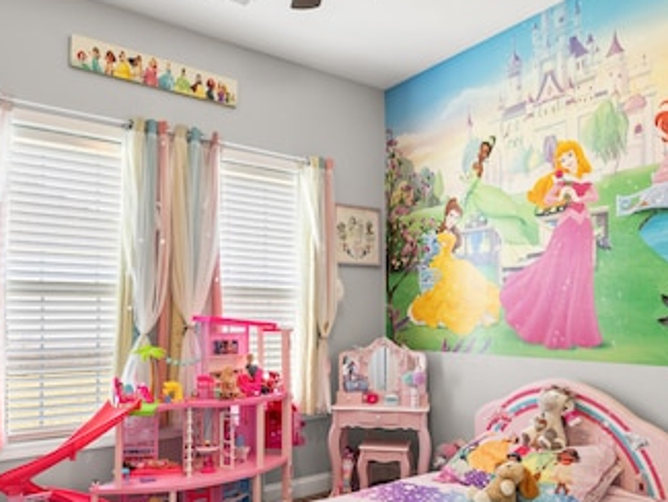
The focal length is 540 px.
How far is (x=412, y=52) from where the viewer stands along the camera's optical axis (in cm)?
408

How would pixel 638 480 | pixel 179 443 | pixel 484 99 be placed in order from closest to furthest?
pixel 638 480
pixel 179 443
pixel 484 99

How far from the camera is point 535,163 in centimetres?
354

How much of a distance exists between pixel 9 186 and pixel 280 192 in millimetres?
1736

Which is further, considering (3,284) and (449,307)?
(449,307)

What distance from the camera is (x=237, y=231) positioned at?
12.7 ft

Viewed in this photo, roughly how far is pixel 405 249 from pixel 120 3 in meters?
2.57

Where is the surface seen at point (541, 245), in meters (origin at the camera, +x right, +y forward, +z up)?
(1.31, 3.44, 0.01)

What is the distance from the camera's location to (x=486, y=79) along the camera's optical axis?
3.90 meters

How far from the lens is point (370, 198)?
4.59 metres

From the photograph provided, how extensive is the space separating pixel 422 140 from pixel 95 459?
10.6 feet

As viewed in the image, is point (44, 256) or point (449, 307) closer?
point (44, 256)

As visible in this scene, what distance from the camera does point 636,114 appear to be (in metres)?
3.07

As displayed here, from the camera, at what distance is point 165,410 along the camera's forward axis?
10.3 ft

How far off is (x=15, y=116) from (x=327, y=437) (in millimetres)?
2952

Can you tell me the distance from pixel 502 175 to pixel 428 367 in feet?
4.88

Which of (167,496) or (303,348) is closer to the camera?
(167,496)

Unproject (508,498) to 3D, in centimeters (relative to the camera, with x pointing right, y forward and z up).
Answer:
(83, 246, -119)

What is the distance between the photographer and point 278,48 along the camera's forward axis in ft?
13.1

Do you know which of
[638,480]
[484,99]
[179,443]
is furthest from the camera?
[484,99]

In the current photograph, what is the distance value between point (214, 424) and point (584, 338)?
2267mm

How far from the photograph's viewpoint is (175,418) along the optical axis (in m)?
3.26

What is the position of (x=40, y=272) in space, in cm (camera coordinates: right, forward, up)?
(-166, 307, -14)
